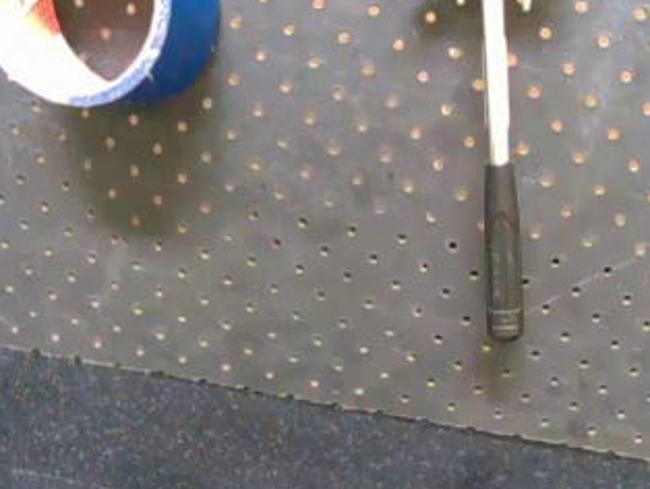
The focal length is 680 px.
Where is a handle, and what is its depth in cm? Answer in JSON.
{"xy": [499, 173], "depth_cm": 30.6}
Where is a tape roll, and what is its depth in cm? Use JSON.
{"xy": [183, 59], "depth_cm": 29.9}
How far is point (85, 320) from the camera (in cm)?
39.0
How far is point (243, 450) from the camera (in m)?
0.343
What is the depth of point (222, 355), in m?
0.384
